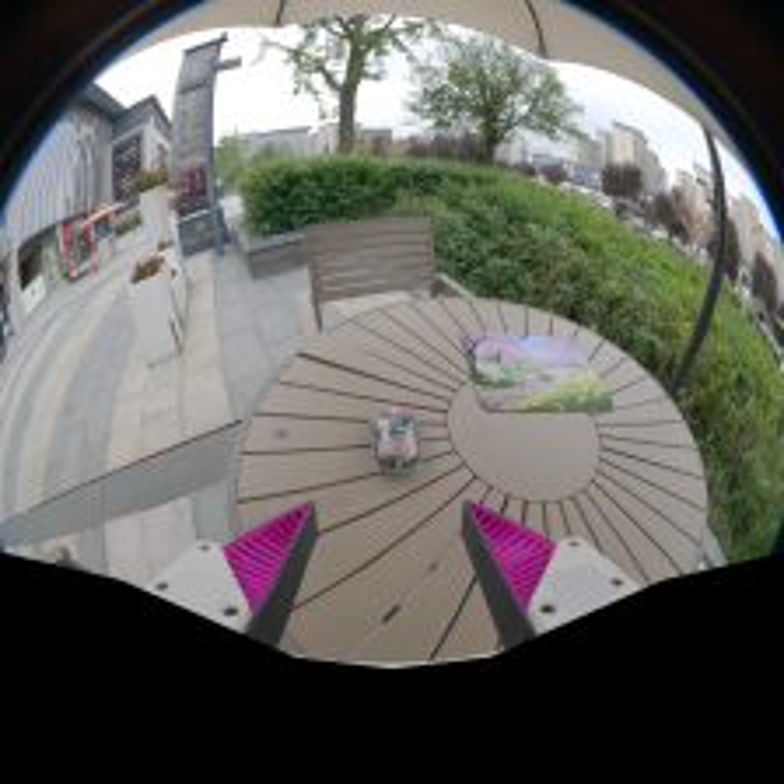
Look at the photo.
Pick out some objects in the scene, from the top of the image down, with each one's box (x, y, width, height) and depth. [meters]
- brown wooden chair: [304, 217, 134, 112], 1.066 m
- white flower planter: [158, 245, 31, 81], 2.245 m
- white flower planter: [126, 266, 60, 98], 1.602 m
- colorful floral placemat: [462, 332, 150, 81], 0.507 m

